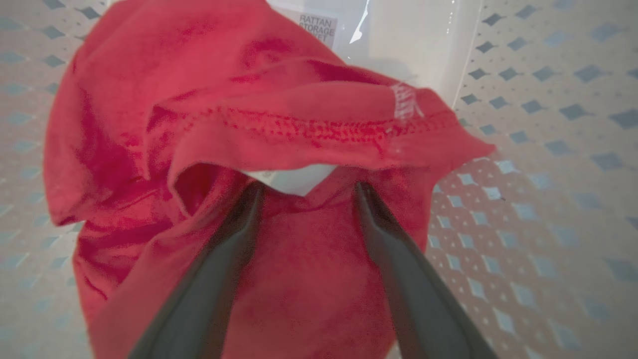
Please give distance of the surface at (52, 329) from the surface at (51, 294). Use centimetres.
1.7
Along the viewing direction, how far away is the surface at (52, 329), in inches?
4.1
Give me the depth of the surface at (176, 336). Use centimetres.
5.2
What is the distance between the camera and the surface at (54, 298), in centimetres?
11.2
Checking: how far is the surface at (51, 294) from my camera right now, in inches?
4.4
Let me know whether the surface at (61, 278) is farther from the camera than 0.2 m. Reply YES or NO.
NO
